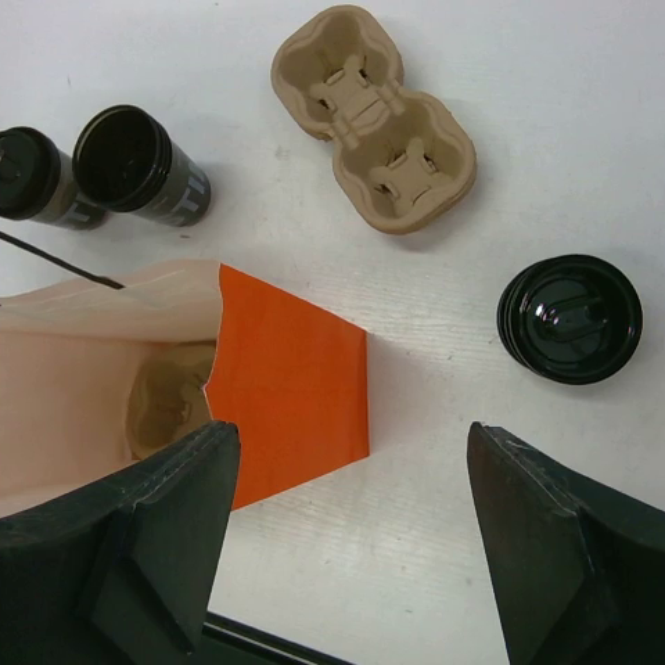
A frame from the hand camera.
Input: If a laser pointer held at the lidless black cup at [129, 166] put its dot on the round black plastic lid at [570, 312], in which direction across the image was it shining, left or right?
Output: right
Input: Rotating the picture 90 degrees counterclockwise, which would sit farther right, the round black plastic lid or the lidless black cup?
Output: the round black plastic lid
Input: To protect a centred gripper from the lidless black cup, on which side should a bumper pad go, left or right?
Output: left
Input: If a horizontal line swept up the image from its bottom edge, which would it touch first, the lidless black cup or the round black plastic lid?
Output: the round black plastic lid
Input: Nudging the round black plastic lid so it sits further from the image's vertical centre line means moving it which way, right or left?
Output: right
